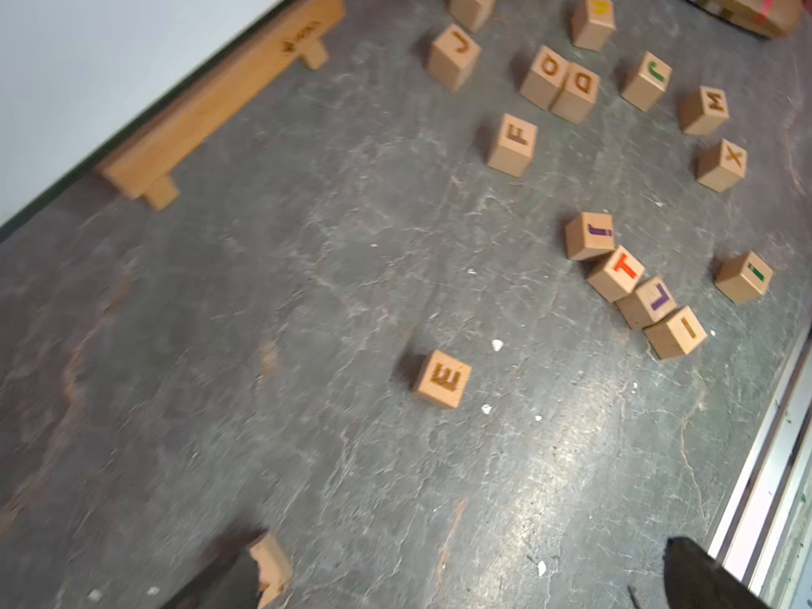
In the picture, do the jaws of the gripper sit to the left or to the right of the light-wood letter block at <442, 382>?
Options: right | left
right
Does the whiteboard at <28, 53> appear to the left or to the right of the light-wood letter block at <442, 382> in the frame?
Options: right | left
left
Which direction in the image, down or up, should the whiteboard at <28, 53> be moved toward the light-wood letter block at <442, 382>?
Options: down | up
down
